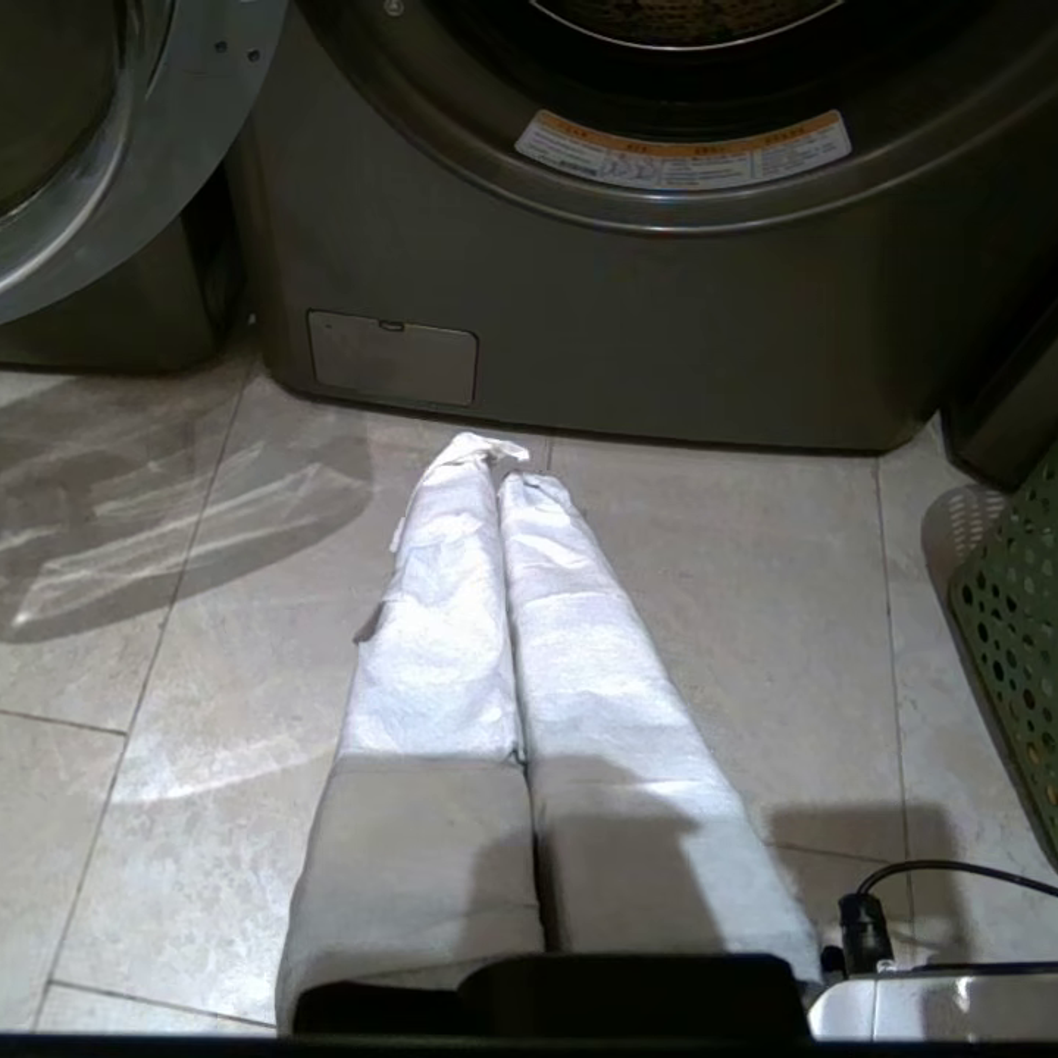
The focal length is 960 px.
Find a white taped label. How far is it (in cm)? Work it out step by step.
Position in the image: (612, 159)
Endpoints: (517, 150), (851, 150)
Apparent span = 851 - 517 = 334 px
Real span: about 24.0 cm
Depth = focal length * real span / apparent span = 960 * 24.0 / 334 = 69.0 cm
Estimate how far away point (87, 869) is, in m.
0.767
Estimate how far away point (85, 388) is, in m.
1.006
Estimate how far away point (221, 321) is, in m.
1.001
